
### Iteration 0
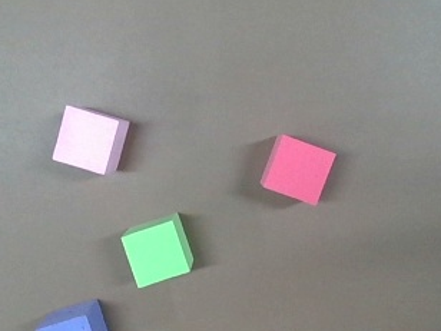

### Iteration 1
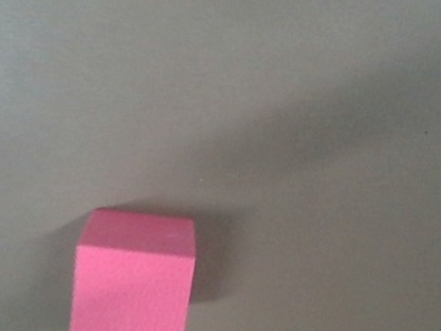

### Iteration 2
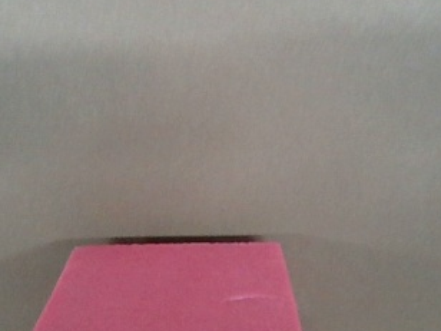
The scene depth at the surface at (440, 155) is 0.164 m.
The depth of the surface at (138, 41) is 0.152 m.
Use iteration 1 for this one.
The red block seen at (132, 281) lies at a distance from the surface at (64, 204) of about 0.077 m.
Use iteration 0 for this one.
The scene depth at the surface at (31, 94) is 0.647 m.
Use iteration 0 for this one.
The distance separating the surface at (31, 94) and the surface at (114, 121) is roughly 0.129 m.
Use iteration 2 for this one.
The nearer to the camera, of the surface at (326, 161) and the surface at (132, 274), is the surface at (132, 274).
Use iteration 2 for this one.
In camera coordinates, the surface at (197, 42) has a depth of 0.152 m.
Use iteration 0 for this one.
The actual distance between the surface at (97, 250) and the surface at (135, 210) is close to 0.068 m.
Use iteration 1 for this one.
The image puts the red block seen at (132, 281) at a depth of 0.284 m.
